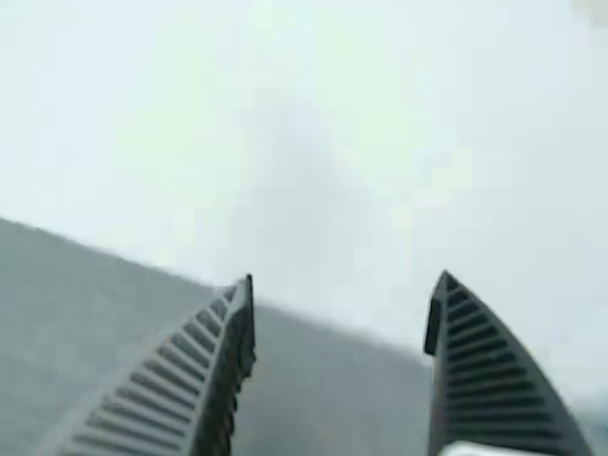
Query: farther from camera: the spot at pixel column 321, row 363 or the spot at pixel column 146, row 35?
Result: The spot at pixel column 321, row 363
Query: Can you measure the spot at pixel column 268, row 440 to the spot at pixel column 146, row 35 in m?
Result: Around 0.306 m
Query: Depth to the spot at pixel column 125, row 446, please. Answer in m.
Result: Around 0.085 m
